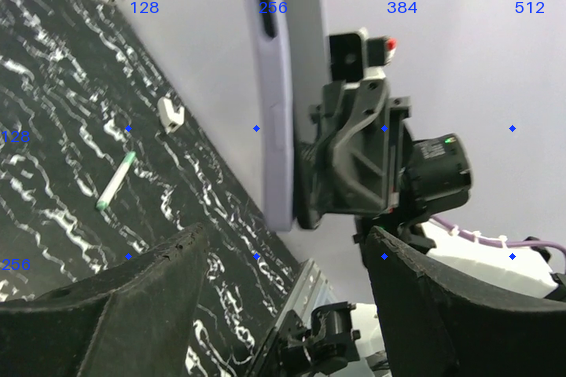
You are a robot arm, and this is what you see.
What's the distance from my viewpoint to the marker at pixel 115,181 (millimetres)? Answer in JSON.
{"result_mm": 474}
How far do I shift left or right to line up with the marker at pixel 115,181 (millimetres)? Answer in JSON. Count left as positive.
{"left_mm": 244}
